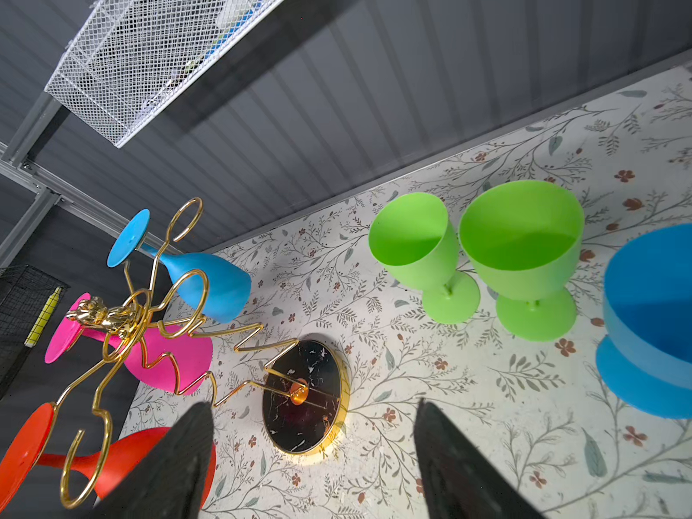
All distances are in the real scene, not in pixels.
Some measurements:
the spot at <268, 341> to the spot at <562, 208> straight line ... 48.3 centimetres
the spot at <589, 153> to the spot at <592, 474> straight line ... 35.2 centimetres
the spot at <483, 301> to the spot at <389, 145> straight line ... 32.4 centimetres
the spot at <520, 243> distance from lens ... 30.0 centimetres
